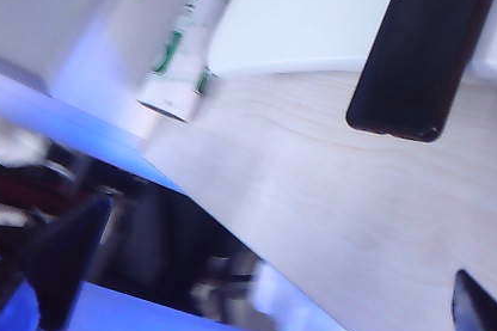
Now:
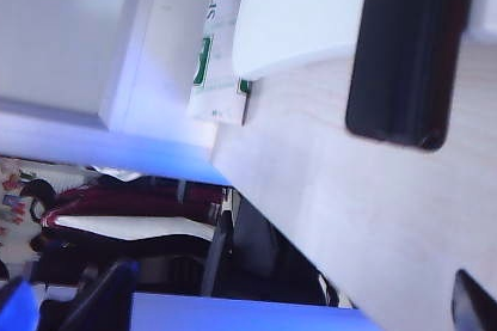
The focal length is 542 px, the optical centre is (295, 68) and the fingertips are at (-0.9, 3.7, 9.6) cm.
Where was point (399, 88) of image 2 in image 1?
[407, 92]
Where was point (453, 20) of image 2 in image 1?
[464, 51]
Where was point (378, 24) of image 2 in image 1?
[392, 45]
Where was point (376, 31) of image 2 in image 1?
[390, 50]
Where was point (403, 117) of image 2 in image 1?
[408, 113]
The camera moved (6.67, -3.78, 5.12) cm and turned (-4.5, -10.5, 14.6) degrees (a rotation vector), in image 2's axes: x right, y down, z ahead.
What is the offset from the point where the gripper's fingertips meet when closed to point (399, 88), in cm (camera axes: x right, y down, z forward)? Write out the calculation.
Match in image 1: (407, 92)
Lens distortion: small
Without the rotation = (407, 92) rotated by (4.5, 10.5, -14.6) degrees = (512, 6)
Disparity in x = 512 - 399 = 113 px
Pixels from centre = 512 - 295 = 217 px
Depth = (focal length * move right - pixels from centre * move ahead) / disparity = (542 * 6.67 - 217 * 5.12) / 113 = (3615.14 - 1111.04) / 113 = 2504.1 / 113 = 22.2 cm
Right of the camera = (x - centre x) * depth / focal length = (399 - 295) * 22.2 / 542 = 4.3 cm
Down from the camera = (y - centre y) * depth / focal length = (88 - 68) * 22.2 / 542 = 0.8 cm
Offset = (right, down, depth) - fingertips = (4.3, 0.8, 22.2) - (-0.9, 3.7, 9.6) = (5.2, -2.9, 12.6) cm
Between the fingers? no
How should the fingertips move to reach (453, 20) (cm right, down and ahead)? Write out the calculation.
Match in image 1: (464, 51)
Lens distortion: small
Without the rotation = (464, 51) rotated by (4.5, 10.5, -14.6) degrees = (565, -54)
Disparity in x = 565 - 453 = 112 px
Pixels from centre = 565 - 295 = 270 px
Depth = (focal length * move right - pixels from centre * move ahead) / disparity = (542 * 6.67 - 270 * 5.12) / 112 = (3615.14 - 1382.4) / 112 = 2232.74 / 112 = 19.9 cm
Right of the camera = (x - centre x) * depth / focal length = (453 - 295) * 19.9 / 542 = 5.8 cm
Down from the camera = (y - centre y) * depth / focal length = (20 - 68) * 19.9 / 542 = -1.8 cm
Offset = (right, down, depth) - fingertips = (5.8, -1.8, 19.9) - (-0.9, 3.7, 9.6) = (6.7, -5.5, 10.3) cm
Between the fingers? no
